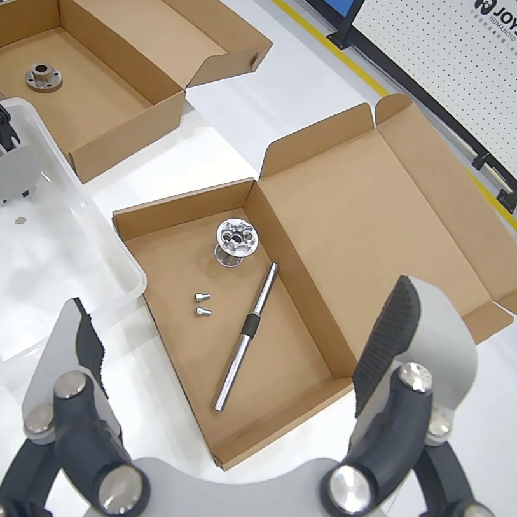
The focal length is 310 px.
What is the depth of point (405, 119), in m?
0.448
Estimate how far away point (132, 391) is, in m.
0.362
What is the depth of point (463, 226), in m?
0.429
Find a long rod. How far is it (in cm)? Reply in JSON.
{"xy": [251, 322], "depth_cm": 41.2}
